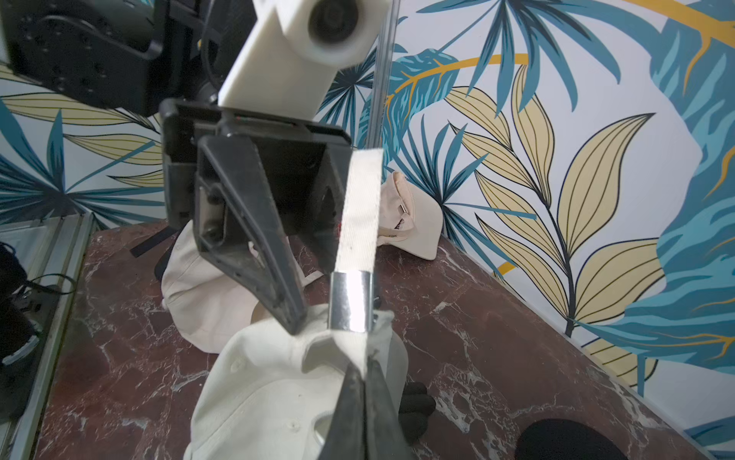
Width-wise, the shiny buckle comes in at 0.016 m.
